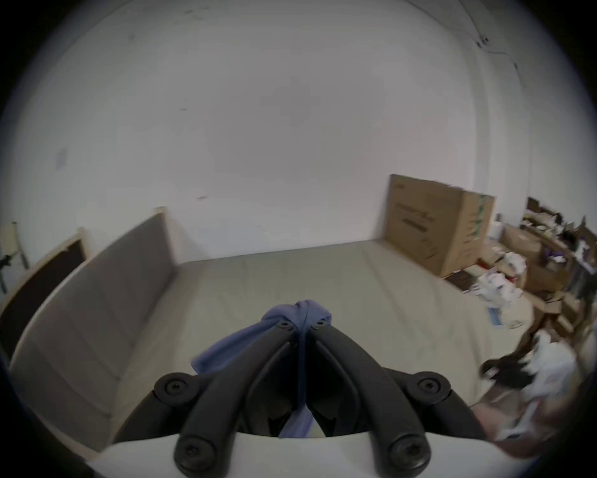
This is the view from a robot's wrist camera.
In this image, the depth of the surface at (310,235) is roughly 119.5 cm.
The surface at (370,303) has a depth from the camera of 70.7 cm.
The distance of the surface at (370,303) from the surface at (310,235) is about 61.6 cm.
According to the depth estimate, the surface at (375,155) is 108.3 cm from the camera.
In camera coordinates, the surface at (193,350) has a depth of 48.8 cm.
